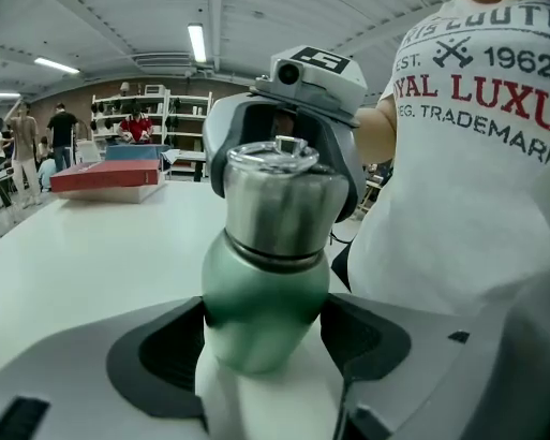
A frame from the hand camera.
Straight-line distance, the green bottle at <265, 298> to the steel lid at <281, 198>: 50 mm.
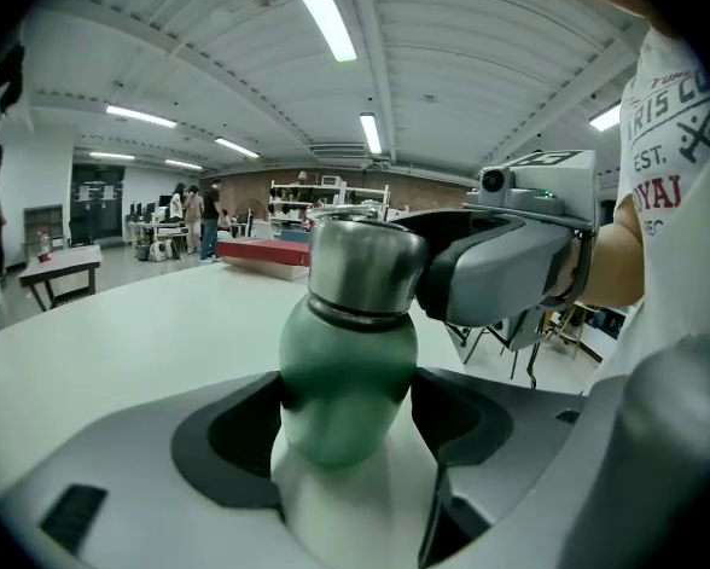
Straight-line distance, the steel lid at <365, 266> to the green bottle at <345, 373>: 48 mm.
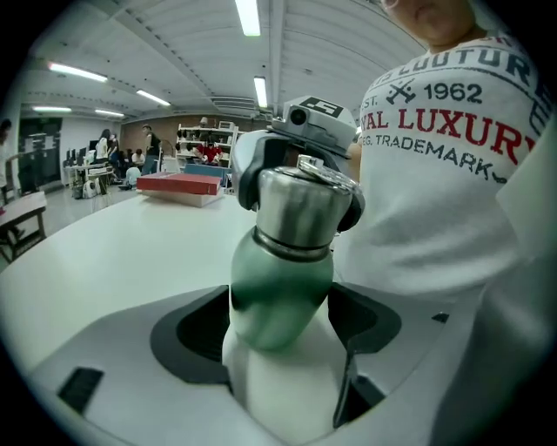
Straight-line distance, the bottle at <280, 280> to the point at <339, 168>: 94 mm.
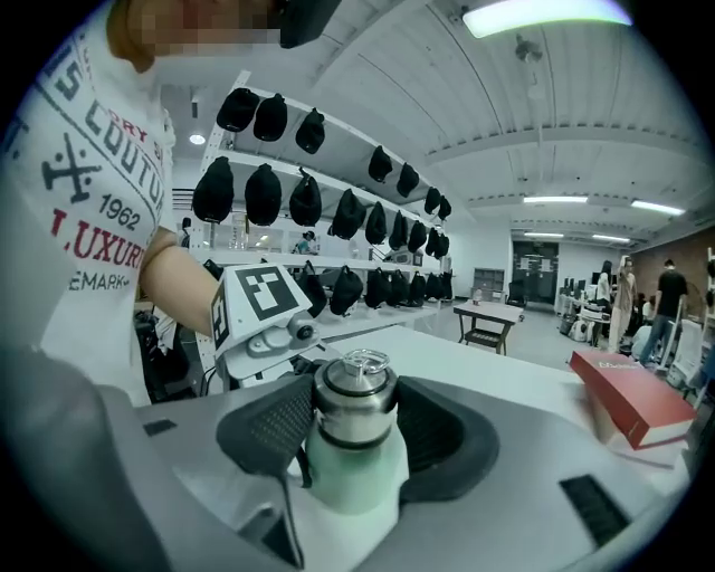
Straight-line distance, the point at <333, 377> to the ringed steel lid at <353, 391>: 16 mm.
